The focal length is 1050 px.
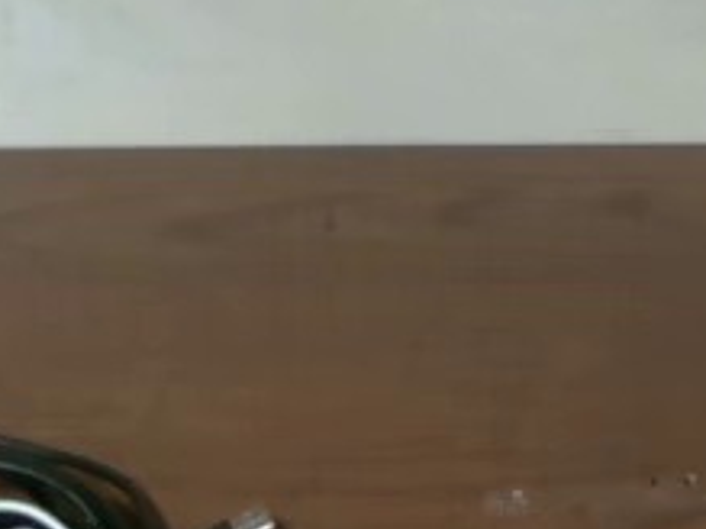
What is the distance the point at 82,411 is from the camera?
414 millimetres

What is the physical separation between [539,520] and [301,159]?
1.037ft

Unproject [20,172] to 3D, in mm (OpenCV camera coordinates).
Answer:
(-188, -52, 616)

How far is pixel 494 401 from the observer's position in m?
0.398

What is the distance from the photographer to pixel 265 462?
0.378m

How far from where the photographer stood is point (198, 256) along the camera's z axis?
515 mm

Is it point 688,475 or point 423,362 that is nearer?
point 688,475

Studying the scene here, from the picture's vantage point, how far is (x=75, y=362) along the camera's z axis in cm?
44.4

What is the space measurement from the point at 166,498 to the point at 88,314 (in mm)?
136

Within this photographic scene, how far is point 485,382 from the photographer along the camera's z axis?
40.9 cm

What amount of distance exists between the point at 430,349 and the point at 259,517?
0.123 metres

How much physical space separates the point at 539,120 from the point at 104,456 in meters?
0.325

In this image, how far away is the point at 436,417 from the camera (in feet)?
1.289

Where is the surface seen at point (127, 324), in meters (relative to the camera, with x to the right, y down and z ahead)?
(-0.097, 0.027, 0.466)

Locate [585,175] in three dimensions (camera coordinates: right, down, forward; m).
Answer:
(0.129, -0.048, 0.569)

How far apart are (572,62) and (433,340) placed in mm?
219

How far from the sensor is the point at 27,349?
1.489 feet

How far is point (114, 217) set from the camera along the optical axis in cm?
55.5

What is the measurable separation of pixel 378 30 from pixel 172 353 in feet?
0.764
